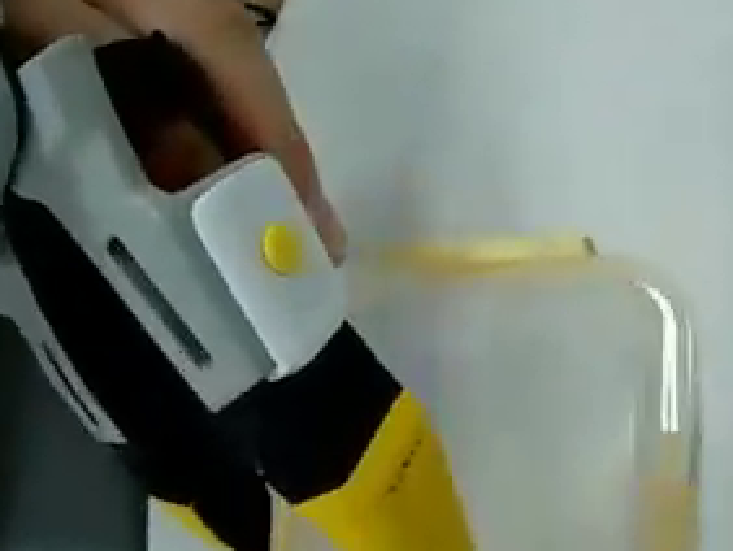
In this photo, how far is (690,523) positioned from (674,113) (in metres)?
0.169

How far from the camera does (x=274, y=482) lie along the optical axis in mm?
95

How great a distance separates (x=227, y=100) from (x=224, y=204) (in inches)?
1.09

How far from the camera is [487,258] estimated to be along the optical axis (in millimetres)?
228

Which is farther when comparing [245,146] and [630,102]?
[630,102]

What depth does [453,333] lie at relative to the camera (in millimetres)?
224

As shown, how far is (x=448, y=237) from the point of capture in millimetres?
242

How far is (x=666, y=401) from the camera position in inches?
6.58

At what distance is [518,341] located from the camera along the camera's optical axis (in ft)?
0.679

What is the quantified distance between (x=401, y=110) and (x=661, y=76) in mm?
134

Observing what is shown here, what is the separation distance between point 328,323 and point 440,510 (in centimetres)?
4.6

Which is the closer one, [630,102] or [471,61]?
[630,102]

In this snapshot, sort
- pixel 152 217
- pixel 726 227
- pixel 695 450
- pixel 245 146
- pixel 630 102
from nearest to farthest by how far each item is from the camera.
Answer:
pixel 152 217 → pixel 245 146 → pixel 695 450 → pixel 726 227 → pixel 630 102

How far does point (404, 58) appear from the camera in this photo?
12.12 inches

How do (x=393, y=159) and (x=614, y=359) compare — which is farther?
(x=393, y=159)

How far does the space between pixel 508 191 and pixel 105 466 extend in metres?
0.306

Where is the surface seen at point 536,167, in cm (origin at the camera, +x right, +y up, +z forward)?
(7.2, 4.8, 23.0)

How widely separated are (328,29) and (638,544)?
36.1 cm

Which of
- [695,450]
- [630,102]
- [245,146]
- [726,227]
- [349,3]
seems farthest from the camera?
[349,3]

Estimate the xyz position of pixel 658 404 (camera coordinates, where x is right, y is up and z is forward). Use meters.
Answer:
(0.101, -0.044, 0.169)

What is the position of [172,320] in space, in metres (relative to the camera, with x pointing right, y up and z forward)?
(-0.031, -0.006, 0.083)

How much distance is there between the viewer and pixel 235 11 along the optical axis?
9.6 cm

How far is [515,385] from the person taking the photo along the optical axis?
0.201 meters
